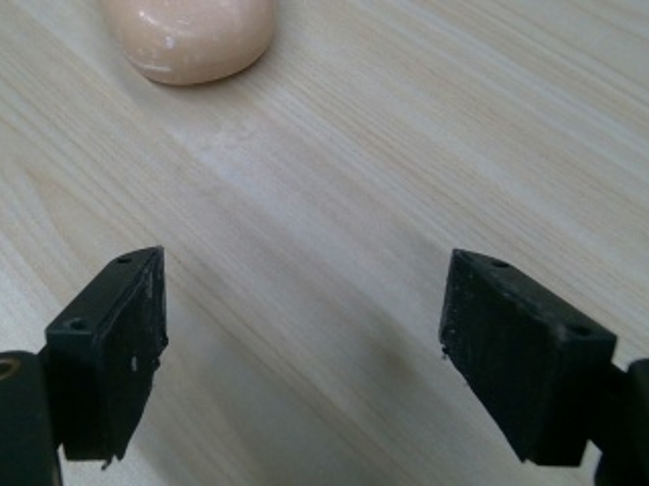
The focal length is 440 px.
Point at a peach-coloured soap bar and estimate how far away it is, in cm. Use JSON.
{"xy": [191, 41], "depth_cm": 13.0}
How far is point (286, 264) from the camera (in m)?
0.129
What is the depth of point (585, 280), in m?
0.128
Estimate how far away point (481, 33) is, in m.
0.158
